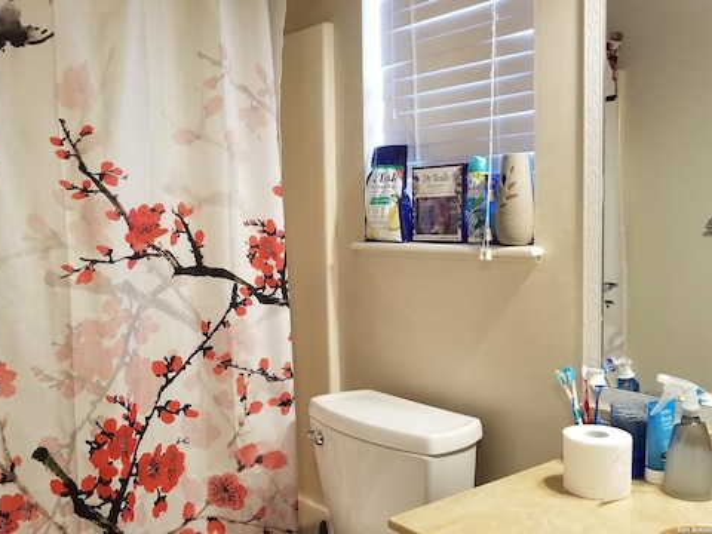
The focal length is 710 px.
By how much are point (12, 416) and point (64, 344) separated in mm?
174

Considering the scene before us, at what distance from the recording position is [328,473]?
5.51 feet

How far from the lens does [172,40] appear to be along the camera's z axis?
1.65 metres

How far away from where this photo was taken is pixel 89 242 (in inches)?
59.1

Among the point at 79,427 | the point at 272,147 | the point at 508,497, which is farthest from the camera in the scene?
the point at 272,147

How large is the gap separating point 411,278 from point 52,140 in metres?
0.88

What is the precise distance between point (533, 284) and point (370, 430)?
469 millimetres

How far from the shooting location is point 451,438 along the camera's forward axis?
4.89 feet

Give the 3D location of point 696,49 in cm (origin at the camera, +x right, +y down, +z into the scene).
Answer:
(60, -39, 131)

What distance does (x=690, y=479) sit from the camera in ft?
4.01

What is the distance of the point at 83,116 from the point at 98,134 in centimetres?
5

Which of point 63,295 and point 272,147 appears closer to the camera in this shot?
point 63,295

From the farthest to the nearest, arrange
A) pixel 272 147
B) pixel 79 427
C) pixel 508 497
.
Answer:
1. pixel 272 147
2. pixel 79 427
3. pixel 508 497

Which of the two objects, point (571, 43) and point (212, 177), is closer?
point (571, 43)

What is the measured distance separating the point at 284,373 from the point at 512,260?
26.2 inches

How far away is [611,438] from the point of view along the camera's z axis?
4.15 ft

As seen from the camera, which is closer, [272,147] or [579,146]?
[579,146]

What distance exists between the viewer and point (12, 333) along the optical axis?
1.41 meters

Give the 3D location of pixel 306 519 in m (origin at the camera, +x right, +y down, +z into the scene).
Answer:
(-0.15, 0.75, 2.09)

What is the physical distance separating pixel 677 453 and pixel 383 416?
61 cm

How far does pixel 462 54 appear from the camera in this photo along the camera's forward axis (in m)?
1.68

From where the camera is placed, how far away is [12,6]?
4.60 feet

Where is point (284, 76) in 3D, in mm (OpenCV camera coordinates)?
(-204, -540, 2009)
